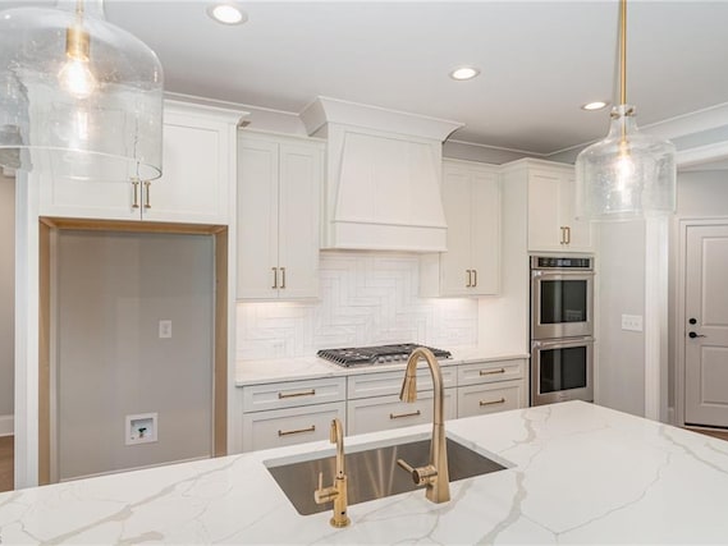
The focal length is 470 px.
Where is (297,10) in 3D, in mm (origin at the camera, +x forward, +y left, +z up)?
(1927, 271, 1068)

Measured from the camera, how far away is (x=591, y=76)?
2.58 meters

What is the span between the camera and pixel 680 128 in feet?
10.9

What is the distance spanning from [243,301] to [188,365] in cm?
70

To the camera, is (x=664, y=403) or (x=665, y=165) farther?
(x=664, y=403)

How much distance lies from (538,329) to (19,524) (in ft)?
10.7

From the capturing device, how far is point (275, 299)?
2907 millimetres

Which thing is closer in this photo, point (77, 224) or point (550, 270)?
point (77, 224)

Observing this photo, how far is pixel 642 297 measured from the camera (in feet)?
11.8

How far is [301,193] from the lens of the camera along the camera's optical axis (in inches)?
118

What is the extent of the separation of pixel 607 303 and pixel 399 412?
202cm

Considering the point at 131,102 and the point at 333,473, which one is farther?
the point at 333,473

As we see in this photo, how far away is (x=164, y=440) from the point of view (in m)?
3.05

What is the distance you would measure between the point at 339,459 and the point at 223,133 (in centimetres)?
200

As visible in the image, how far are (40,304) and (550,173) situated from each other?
3415 millimetres

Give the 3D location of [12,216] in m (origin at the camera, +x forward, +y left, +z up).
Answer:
(4.06, 3.05, 0.49)

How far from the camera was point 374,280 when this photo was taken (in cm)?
357

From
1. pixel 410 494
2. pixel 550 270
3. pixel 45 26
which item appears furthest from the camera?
pixel 550 270

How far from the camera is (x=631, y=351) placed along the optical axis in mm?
3686

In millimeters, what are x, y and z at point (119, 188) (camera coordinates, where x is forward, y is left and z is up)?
(2325, 1209, 418)

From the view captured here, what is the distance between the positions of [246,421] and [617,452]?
1.83 m

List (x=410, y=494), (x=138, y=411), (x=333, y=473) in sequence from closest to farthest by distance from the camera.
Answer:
(x=410, y=494)
(x=333, y=473)
(x=138, y=411)

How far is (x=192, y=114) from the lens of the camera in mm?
2477
